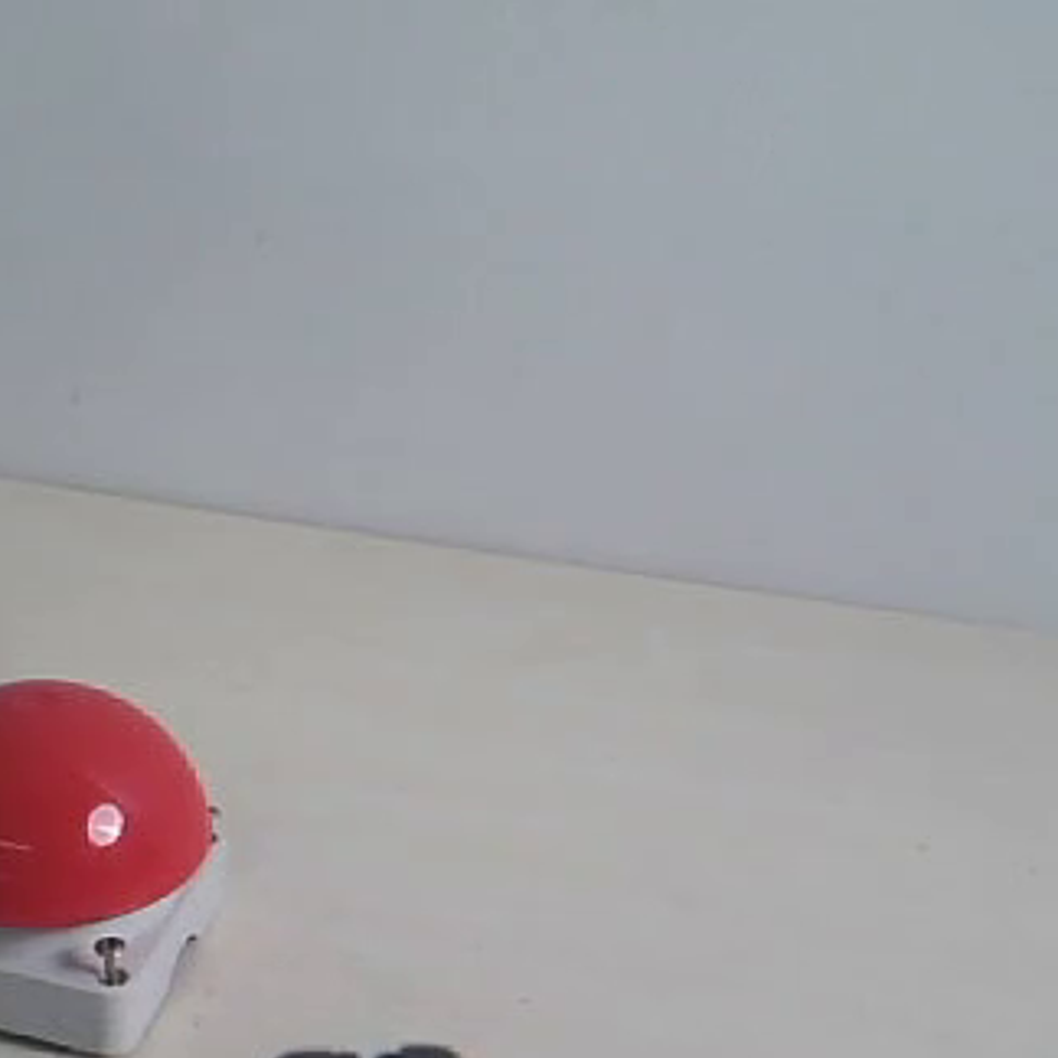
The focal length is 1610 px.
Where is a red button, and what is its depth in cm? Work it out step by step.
Pixel: (40, 801)
Opposite edges: (39, 680), (39, 925)
Size in pixels = 925 − 680 = 245 px
True size ≈ 6.5 cm
Depth = focal length × true size / size in pixels = 1610 × 6.5 / 245 = 42.7 cm
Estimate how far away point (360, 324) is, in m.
0.69
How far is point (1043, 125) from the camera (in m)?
0.57
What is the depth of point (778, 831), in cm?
52.3
